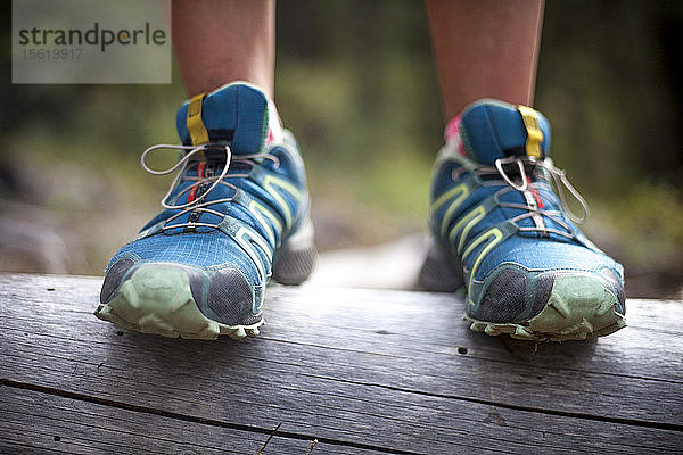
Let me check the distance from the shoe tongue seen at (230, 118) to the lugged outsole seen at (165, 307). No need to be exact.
159 mm

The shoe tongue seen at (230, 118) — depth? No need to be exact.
594 mm

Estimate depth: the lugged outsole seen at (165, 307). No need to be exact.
489 mm

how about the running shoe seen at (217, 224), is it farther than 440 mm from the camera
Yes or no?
Yes

